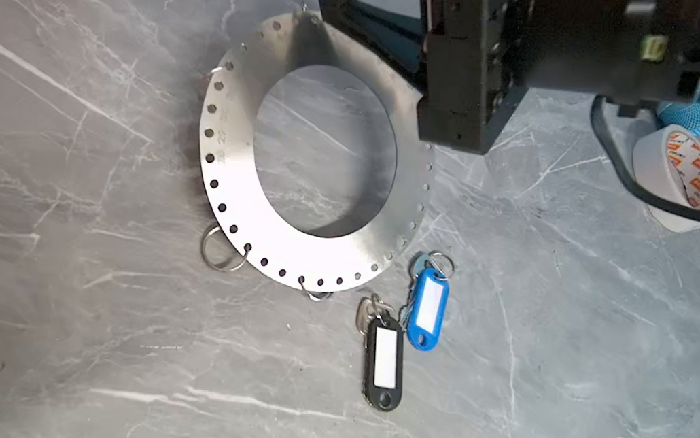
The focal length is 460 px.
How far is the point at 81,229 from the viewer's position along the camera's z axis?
192mm

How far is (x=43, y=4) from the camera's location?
0.701 ft

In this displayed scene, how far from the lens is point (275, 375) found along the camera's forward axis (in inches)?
8.71

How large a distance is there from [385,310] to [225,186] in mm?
114

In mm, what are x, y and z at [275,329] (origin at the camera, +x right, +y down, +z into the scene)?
(-39, 53, 229)

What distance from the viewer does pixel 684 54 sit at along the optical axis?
0.155 metres

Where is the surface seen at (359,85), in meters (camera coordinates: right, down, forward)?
(0.004, -0.082, 0.315)

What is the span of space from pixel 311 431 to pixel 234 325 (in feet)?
0.206

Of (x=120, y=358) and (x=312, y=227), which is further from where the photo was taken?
(x=312, y=227)

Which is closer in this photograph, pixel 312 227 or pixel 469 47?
pixel 469 47

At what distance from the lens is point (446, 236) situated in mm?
315

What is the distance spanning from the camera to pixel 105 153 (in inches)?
8.19

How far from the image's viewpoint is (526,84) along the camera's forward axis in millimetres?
190

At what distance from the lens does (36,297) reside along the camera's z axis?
0.174 m

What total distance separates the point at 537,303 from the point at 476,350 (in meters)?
0.072

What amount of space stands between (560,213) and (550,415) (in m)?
0.147

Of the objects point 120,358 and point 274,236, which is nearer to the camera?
point 120,358

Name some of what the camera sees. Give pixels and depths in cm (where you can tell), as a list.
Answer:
- black key [383, 356]: 25.6 cm
- blue key [427, 307]: 28.3 cm
- keyring [230, 179]
